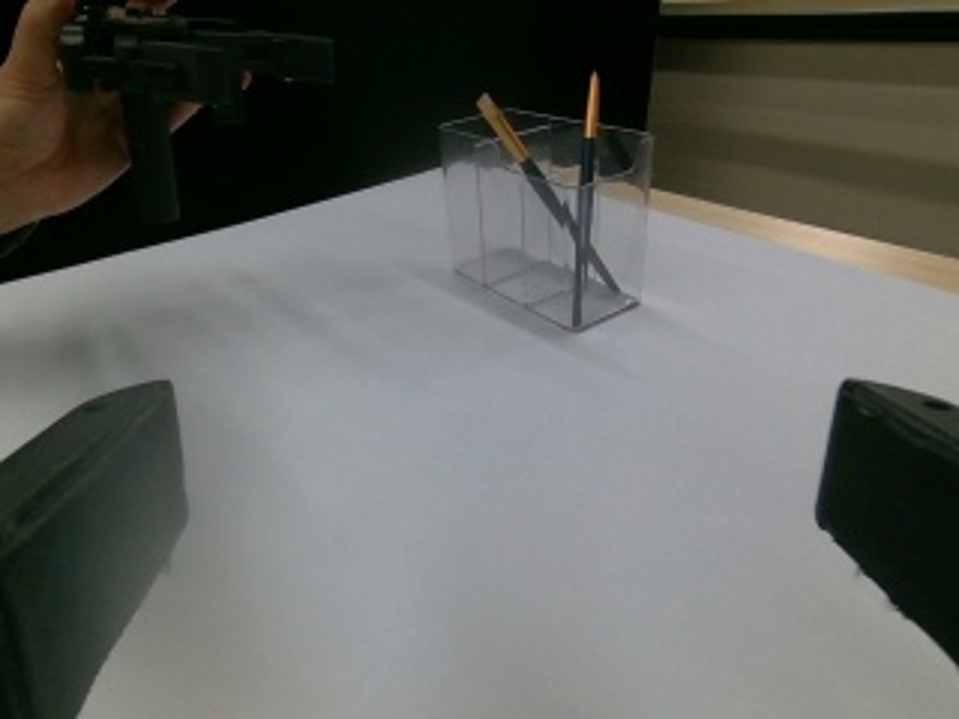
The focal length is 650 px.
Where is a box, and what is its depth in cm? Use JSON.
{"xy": [558, 262], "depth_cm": 36.3}
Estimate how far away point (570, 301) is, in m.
0.367
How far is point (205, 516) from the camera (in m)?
0.269
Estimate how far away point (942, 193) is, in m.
1.260
